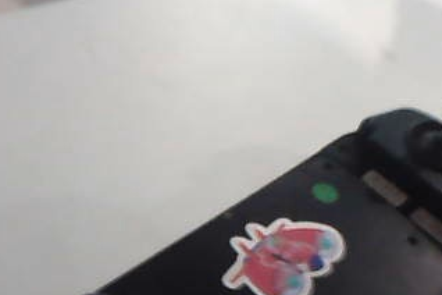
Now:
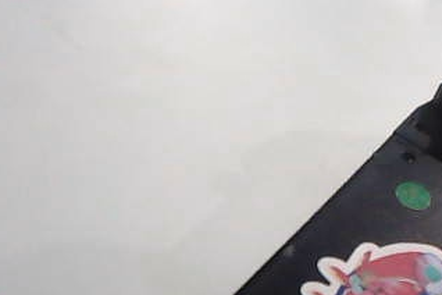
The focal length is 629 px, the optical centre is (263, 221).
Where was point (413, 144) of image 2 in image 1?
[334, 159]
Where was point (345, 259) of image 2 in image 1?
[266, 226]
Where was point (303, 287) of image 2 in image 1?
[232, 239]
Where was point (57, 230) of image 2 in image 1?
[71, 190]
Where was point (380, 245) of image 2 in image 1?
[293, 221]
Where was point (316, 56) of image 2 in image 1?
[283, 94]
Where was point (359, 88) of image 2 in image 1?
[313, 121]
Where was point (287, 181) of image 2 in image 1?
[243, 180]
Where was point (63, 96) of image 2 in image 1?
[87, 101]
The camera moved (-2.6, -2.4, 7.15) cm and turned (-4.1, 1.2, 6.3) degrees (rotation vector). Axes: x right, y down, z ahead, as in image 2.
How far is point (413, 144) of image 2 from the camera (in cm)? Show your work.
In image 1: (334, 159)
Lens distortion: small
Corrected for the turn = (334, 159) rotated by (4.1, -1.2, -6.3) degrees = (312, 107)
Parallax in x = 312 - 413 = -101 px
Pixels from centre = 312 - 263 = 49 px
Depth = (focal length * move right - pixels from centre * move ahead) / parallax = (629 * (-2.6) - 49 * 7.15) / (-101) = (-1635.4 - 350.35) / (-101) = -1985.75 / (-101) = 19.7 cm
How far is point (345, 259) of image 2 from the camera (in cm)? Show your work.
In image 1: (266, 226)
Lens distortion: small
Corrected for the turn = (266, 226) rotated by (4.1, -1.2, -6.3) degrees = (251, 181)
Parallax in x = 251 - 345 = -94 px
Pixels from centre = 251 - 263 = -12 px
Depth = (focal length * move right - pixels from centre * move ahead) / parallax = (629 * (-2.6) - (-12) * 7.15) / (-94) = (-1635.4 - (-85.8)) / (-94) = -1549.6 / (-94) = 16.5 cm
